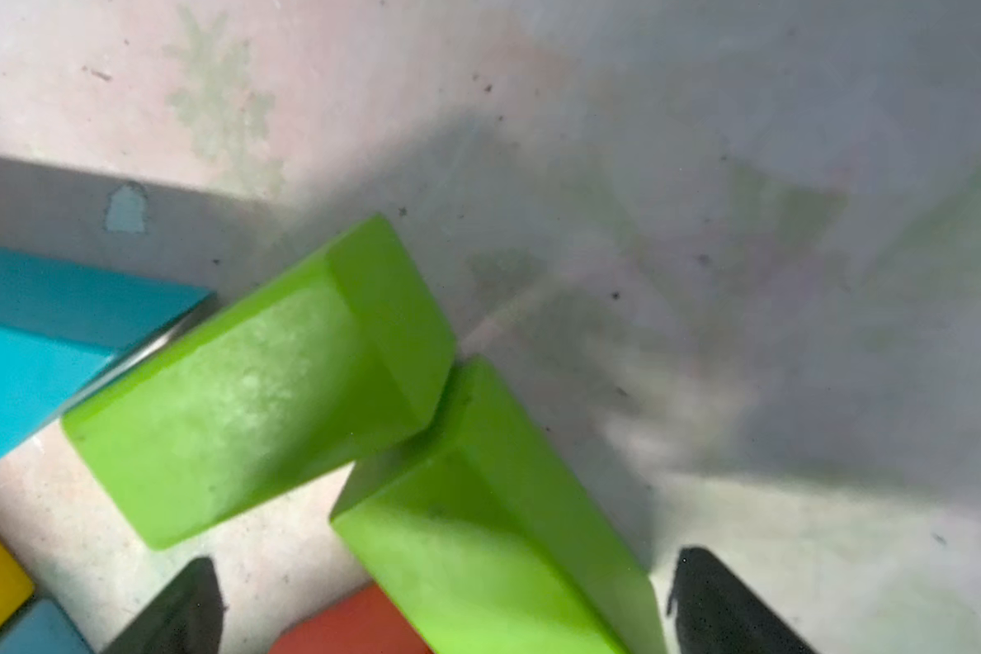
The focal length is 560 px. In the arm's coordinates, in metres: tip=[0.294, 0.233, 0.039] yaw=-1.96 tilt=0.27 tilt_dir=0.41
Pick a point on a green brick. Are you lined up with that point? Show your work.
Green brick: pixel (494, 570)
Going straight down, the gripper lands at: (434, 568)
Error right in the picture ≈ 0.010 m
Error up in the picture ≈ 0.004 m
Picture right, in the arm's axes = (cos(yaw), sin(yaw)) = (cos(-1.96), sin(-1.96)) = (-0.379, -0.925)
Picture up, in the arm's axes = (-sin(yaw), cos(yaw)) = (0.925, -0.379)
Move = error right × picture right + error up × picture up = 0.010 × (-0.379, -0.925) + 0.004 × (0.925, -0.379) = (0.000, -0.011) m
Target = tip + move = (0.294, 0.233) + (0.000, -0.011) = (0.294, 0.222) m
Distance to move = √(0.000² + (-0.011)²) = 0.011 m
Lined up (within 0.02 m)? 0.011 < 0.02, so yes
